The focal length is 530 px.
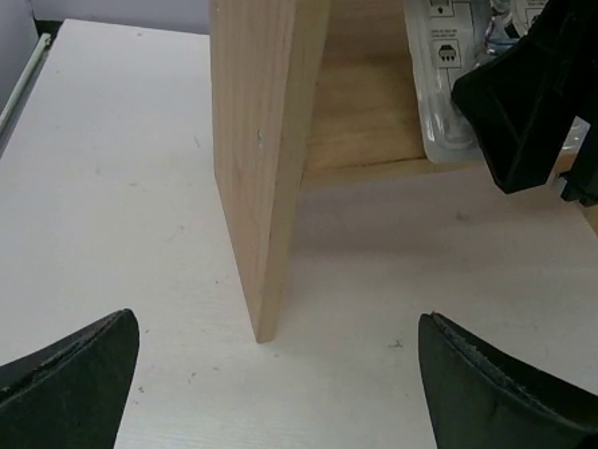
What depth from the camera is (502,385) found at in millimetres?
91

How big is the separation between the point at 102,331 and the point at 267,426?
0.314m

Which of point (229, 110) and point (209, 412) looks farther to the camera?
point (209, 412)

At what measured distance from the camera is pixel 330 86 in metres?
0.321

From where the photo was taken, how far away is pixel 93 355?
115mm

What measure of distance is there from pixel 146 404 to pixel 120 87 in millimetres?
372

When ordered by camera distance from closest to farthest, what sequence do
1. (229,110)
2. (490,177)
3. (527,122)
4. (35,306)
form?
(527,122) < (229,110) < (35,306) < (490,177)

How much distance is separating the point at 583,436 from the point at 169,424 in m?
0.381

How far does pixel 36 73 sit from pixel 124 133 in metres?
0.167

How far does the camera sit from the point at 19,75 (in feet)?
2.115

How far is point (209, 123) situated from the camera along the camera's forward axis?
1.947ft

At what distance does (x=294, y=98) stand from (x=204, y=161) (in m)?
0.342

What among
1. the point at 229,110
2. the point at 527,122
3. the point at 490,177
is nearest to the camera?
the point at 527,122

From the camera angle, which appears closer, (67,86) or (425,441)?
(425,441)

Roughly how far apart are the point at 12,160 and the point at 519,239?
0.524 meters

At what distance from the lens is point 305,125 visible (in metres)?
0.248

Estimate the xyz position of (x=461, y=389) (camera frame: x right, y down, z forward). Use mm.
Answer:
(35, 35, 110)

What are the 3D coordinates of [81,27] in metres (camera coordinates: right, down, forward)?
(-0.271, -0.245, 0.668)

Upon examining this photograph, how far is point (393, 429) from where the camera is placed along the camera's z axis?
1.359 ft

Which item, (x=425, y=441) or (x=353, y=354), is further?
(x=353, y=354)

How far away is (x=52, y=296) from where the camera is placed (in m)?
0.450

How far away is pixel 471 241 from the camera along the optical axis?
0.538 m

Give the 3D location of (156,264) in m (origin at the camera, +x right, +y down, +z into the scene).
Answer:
(-0.130, 0.037, 0.481)
